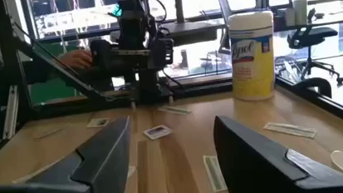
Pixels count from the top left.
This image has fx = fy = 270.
Q: Which is nearer in depth, the spot at pixel (x=22, y=60) or the spot at pixel (x=56, y=191)?
A: the spot at pixel (x=56, y=191)
Q: What's the depth to the spot at pixel (x=77, y=30), in m?
A: about 3.36 meters
Q: Depth-wise, which is further back, the spot at pixel (x=42, y=2) or the spot at pixel (x=152, y=159)?
A: the spot at pixel (x=42, y=2)
Q: Need depth of the spot at pixel (x=140, y=111) from the camera. Use m.
A: about 0.72 meters
Q: The spot at pixel (x=245, y=107) is how far from the camera, in m?
A: about 0.66 meters
